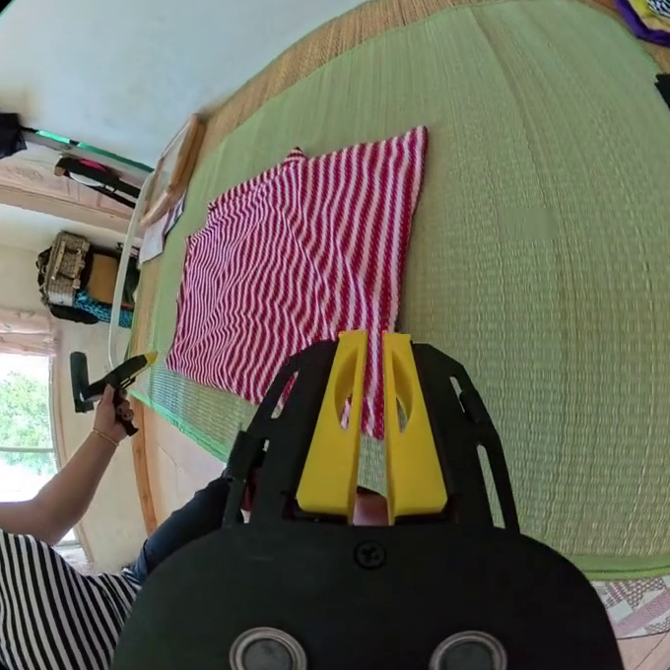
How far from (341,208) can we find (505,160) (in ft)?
0.534

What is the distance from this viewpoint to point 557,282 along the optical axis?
0.146 m

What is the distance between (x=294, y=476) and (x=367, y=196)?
10.07 inches

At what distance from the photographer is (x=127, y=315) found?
2079 millimetres

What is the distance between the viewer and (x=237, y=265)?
39.0 cm

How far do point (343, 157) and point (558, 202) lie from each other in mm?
226

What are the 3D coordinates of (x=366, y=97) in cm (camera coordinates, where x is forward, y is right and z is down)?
(28.8, 3.1, -31.5)

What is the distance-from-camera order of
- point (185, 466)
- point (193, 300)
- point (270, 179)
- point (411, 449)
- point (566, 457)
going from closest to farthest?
point (411, 449) < point (566, 457) < point (270, 179) < point (193, 300) < point (185, 466)

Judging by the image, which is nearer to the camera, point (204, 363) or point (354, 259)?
point (354, 259)

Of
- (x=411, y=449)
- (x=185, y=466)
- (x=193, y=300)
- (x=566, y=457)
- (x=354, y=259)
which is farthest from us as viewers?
(x=185, y=466)

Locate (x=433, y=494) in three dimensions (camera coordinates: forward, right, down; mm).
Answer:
(59, 23, 39)

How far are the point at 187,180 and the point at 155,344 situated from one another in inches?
19.40

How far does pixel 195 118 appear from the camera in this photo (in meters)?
0.725

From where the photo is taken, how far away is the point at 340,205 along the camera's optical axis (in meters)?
0.271

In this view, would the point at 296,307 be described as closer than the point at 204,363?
Yes

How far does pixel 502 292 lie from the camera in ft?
0.563

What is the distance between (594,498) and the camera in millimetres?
108

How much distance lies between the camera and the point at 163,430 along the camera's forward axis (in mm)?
2081

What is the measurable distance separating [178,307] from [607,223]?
0.680m

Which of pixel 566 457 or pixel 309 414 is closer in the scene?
pixel 309 414

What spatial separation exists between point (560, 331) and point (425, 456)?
0.483ft

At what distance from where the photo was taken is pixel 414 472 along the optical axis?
2.52 inches

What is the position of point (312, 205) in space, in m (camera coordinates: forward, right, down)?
(0.296, -0.027, -0.146)
